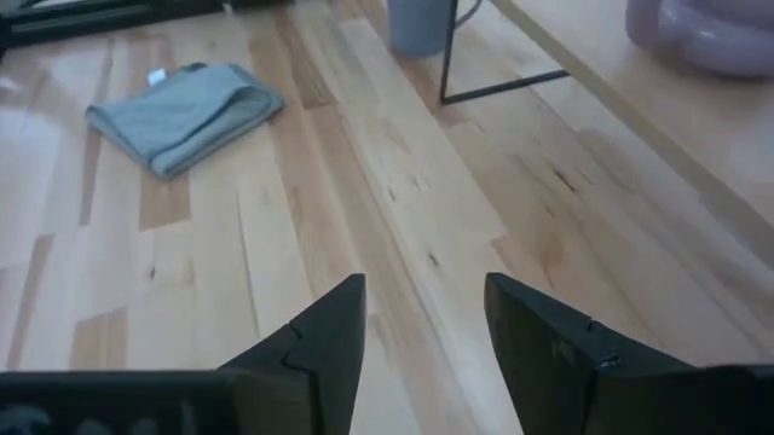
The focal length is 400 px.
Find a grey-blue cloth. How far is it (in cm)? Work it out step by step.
Position in the image: (171, 126)
Edge pixels: (122, 147), (246, 71)
Size in pixels = sqrt((246 - 122)^2 + (147 - 71)^2) = 145 px
True size: about 16.3 cm
Distance = focal length * true size / size in pixels = 400 * 16.3 / 145 = 45.0 cm
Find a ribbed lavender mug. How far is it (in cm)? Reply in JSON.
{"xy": [710, 32], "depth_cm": 20.7}
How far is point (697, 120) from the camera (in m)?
0.205
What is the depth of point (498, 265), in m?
0.324
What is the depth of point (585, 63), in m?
0.239
